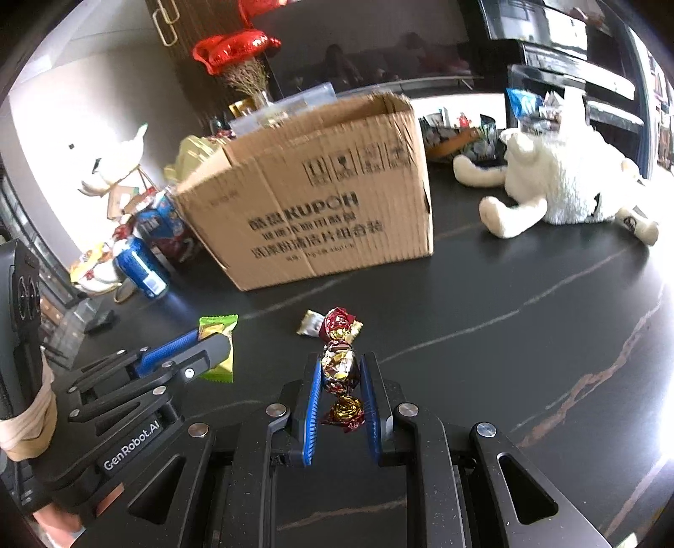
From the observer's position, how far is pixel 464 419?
0.153 metres

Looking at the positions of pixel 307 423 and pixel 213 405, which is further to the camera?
pixel 213 405

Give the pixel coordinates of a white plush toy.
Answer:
[560,185]

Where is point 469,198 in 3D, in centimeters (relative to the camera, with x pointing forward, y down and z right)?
(30.8, -12.5, 17.5)

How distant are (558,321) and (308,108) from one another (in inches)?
18.25

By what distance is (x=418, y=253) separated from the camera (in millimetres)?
257

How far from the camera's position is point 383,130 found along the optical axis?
160 millimetres

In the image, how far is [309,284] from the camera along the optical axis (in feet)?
0.938

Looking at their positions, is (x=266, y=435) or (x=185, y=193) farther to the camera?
(x=185, y=193)

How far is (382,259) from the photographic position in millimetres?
264

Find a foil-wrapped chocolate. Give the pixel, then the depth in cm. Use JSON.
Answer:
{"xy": [339, 365], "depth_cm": 11.3}

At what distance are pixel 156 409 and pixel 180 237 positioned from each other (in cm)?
39.4

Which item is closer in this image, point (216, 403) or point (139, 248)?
point (216, 403)

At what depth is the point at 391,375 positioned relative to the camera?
0.192 metres

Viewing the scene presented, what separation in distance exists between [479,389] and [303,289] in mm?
201

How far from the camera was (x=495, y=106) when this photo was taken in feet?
3.069

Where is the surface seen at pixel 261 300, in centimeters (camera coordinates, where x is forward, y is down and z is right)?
(29.2, 1.2, -9.2)

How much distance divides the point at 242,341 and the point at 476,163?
0.424 meters

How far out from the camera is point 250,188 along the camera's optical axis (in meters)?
0.198
